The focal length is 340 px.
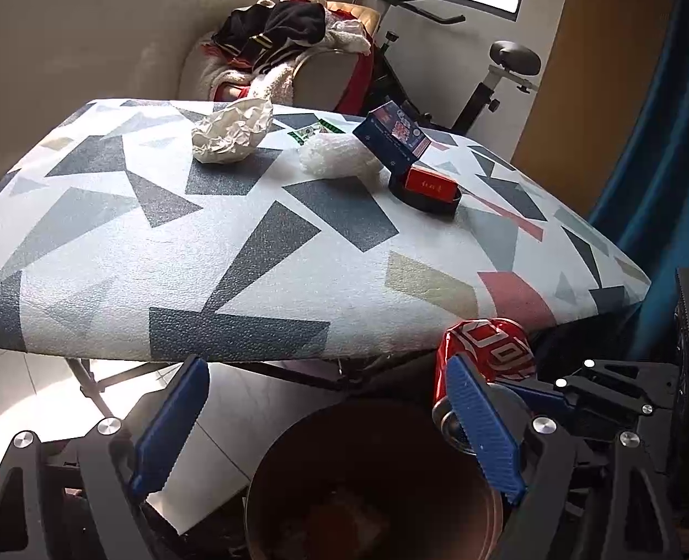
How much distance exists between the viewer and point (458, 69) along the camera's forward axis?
1.26 meters

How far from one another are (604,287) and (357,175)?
1.209 feet

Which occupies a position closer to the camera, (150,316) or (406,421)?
(150,316)

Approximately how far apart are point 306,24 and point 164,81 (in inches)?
24.62

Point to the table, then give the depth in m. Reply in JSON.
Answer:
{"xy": [217, 250], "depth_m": 0.252}

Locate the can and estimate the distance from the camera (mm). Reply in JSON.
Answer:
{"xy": [487, 347], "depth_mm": 228}

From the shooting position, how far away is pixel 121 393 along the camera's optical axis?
22.96 inches

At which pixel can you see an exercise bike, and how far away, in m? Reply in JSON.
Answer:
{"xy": [493, 74], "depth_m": 0.992}

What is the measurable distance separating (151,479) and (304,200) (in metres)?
0.31

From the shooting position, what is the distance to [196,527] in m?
0.44

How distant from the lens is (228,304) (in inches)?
8.48

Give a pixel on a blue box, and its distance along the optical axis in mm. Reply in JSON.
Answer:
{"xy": [394, 134], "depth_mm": 366}

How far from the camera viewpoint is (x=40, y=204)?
233 millimetres

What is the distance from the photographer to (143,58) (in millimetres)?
877

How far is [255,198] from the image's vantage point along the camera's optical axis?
0.32m

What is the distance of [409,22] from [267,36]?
2.850ft

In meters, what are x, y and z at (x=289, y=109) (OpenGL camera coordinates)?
(-0.107, 0.344, -0.619)

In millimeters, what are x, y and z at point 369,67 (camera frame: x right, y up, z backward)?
(98, 749, -1031)

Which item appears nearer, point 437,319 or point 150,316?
point 150,316

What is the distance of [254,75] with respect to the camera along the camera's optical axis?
3.048 ft

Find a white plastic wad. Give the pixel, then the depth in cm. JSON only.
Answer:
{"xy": [338, 156], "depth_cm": 36.1}

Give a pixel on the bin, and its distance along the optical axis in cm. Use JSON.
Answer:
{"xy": [272, 482], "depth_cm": 29.7}

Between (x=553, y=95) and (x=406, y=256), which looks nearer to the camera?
(x=406, y=256)
